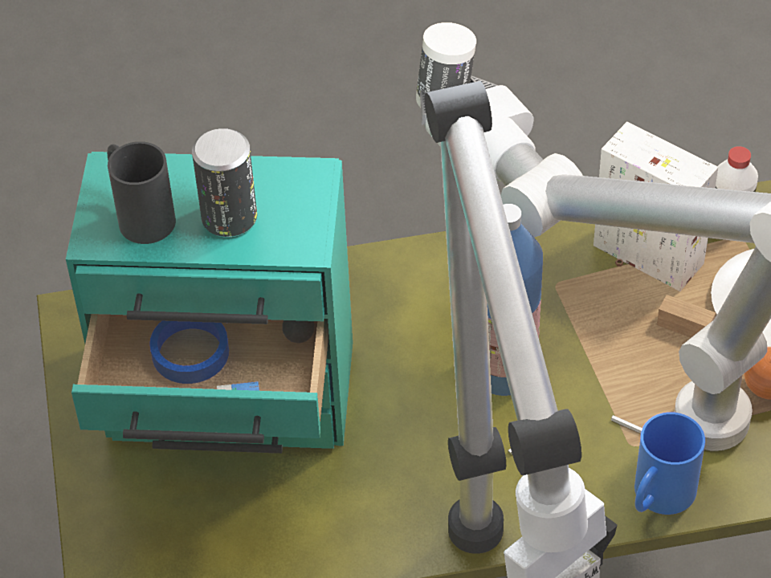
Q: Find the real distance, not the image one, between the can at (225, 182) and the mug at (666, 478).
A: Estimated: 2.2 ft.
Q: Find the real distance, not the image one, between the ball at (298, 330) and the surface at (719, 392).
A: Around 1.7 ft, point to point.
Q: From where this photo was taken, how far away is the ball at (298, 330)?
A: Estimated at 8.1 ft.
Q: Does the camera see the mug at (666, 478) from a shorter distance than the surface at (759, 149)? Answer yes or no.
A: Yes
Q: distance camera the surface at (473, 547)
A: Looks like 8.2 ft.
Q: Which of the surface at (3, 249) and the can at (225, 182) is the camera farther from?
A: The surface at (3, 249).
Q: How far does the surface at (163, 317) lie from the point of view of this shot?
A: Maybe 7.7 ft.
